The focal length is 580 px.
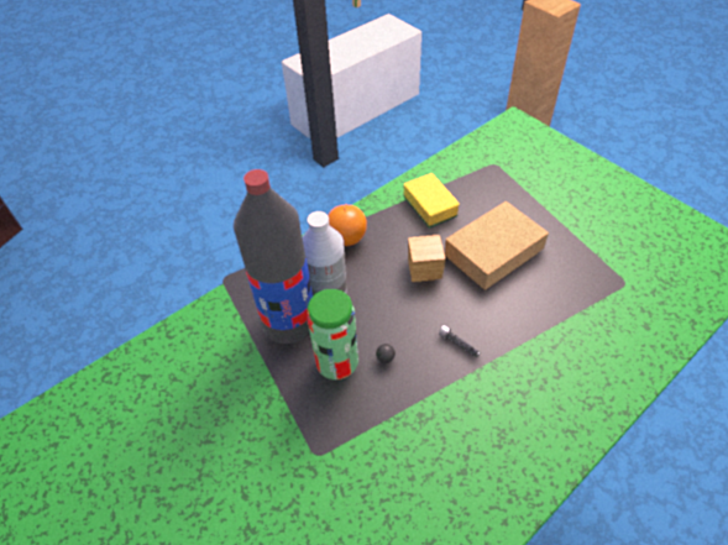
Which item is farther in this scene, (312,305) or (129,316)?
(129,316)

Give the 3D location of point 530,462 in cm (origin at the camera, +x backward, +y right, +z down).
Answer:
(-80.0, 23.0, 26.2)

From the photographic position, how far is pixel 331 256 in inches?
35.01

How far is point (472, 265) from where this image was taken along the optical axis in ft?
3.223

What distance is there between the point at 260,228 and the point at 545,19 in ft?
6.533

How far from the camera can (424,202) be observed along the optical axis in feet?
3.551

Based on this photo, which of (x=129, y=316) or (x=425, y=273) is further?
(x=129, y=316)

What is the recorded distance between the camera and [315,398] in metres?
0.875

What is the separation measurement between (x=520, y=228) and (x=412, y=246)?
202mm

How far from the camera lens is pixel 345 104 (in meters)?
2.663

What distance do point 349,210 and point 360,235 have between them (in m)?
0.048

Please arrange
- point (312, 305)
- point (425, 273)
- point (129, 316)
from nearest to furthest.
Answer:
point (312, 305)
point (425, 273)
point (129, 316)

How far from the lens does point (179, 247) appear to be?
2.349 m

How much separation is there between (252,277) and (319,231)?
120 millimetres

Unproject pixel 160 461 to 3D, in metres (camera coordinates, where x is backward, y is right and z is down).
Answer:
(-0.824, -0.281, 0.261)

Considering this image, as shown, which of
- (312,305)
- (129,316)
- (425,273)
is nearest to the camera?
(312,305)

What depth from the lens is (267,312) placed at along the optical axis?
877mm

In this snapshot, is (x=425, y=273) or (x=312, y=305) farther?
(x=425, y=273)

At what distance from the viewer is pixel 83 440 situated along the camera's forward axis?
0.849 m

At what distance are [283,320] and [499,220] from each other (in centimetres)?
42.7

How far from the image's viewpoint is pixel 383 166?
8.610 ft

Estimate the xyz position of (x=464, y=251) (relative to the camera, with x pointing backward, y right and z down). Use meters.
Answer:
(-0.992, 0.171, -0.036)

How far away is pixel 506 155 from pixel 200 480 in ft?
2.779
